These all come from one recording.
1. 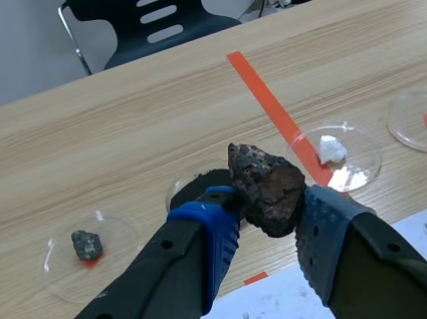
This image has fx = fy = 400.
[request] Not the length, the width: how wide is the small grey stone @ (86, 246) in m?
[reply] 0.024 meters
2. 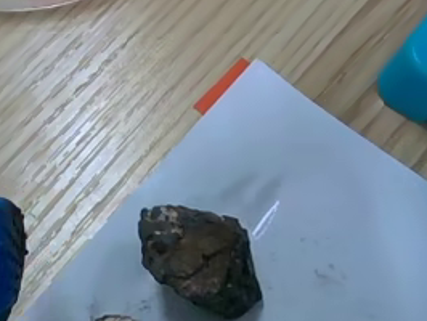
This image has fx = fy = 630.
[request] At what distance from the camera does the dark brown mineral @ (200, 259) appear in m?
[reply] 0.119 meters
